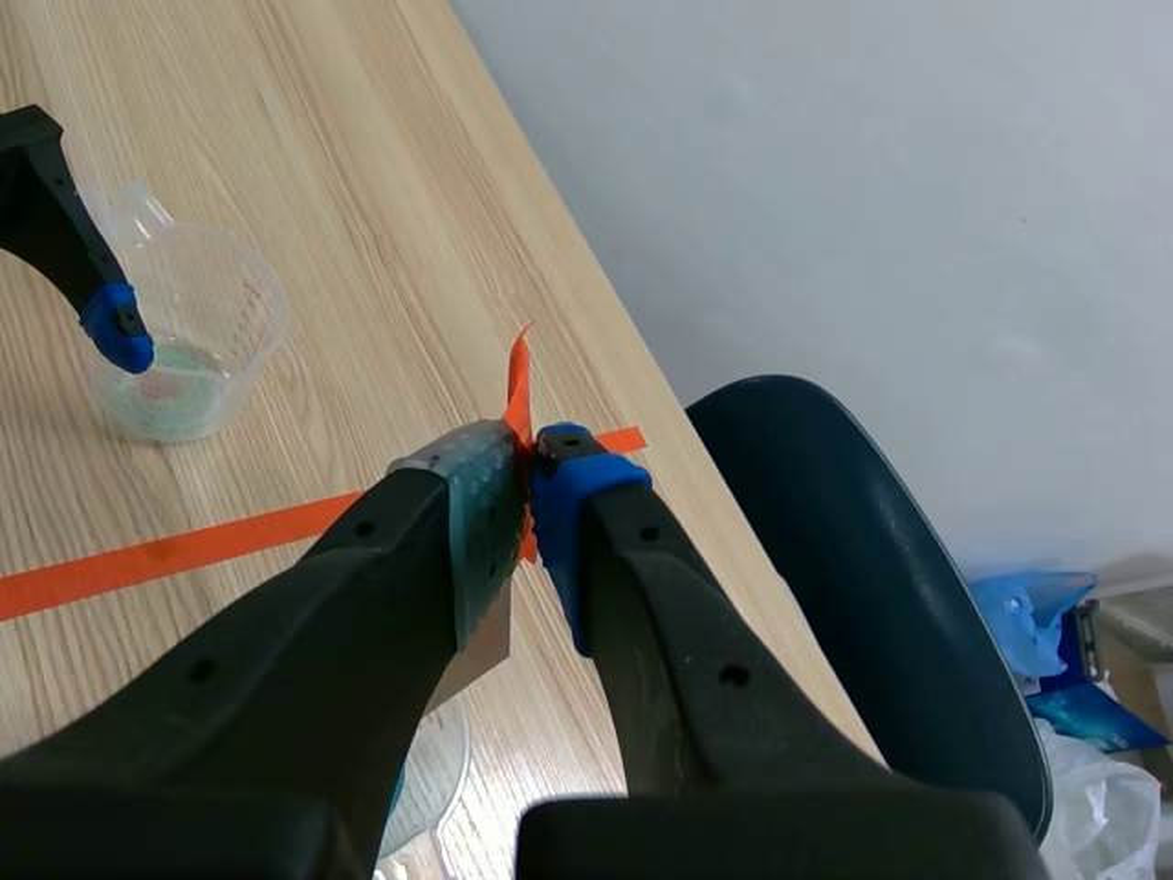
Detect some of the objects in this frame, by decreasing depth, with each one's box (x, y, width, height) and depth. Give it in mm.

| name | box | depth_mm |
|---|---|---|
| brown cardboard box | [1096, 627, 77, 163] | 2004 |
| blue plastic bag | [971, 572, 127, 106] | 1712 |
| white plastic bag | [1036, 720, 124, 160] | 1650 |
| dark blue chair | [687, 376, 365, 466] | 581 |
| orange tape strip | [596, 427, 51, 28] | 568 |
| clear plastic measuring cup | [82, 182, 206, 260] | 408 |
| orange tape strip | [0, 491, 361, 129] | 323 |

